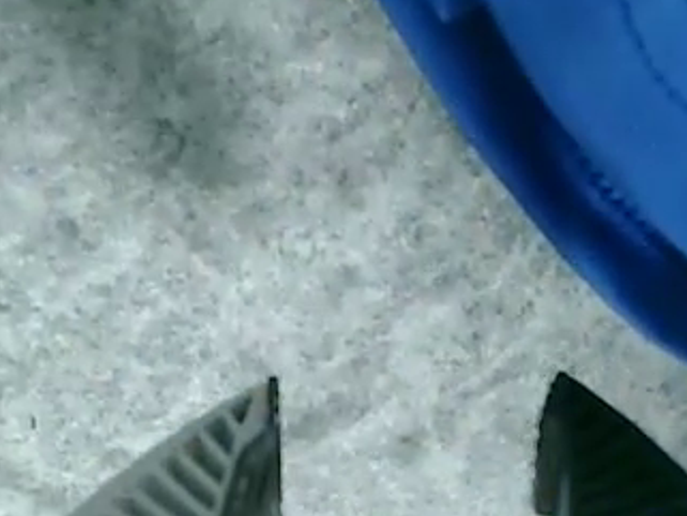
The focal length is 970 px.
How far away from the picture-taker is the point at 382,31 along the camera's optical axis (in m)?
0.122

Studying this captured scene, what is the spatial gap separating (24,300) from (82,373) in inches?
0.66

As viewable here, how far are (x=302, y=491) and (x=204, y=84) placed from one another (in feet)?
0.280

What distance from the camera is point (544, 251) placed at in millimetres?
155

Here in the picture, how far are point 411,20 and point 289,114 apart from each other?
0.065 feet

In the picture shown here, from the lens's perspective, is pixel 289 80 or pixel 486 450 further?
pixel 486 450

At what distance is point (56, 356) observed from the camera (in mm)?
144

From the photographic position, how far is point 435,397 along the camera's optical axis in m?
0.169

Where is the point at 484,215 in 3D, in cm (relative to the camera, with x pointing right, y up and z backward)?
(2.1, 0.6, -14.7)

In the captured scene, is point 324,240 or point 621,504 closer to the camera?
point 621,504

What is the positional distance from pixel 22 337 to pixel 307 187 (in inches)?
1.82

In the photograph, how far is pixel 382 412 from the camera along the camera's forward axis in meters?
0.169

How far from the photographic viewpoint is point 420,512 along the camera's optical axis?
189 millimetres

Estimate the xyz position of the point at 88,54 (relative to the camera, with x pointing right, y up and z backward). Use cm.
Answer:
(-3.0, 2.4, -11.4)

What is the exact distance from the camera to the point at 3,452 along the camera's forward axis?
153mm

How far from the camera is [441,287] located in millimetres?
153

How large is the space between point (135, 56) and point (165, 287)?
3.8cm

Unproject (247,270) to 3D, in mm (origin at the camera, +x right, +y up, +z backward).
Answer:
(-14, -2, -142)

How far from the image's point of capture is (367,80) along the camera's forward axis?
12.6 centimetres

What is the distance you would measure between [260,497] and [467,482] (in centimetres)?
8.2

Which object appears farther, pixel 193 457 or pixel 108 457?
pixel 108 457
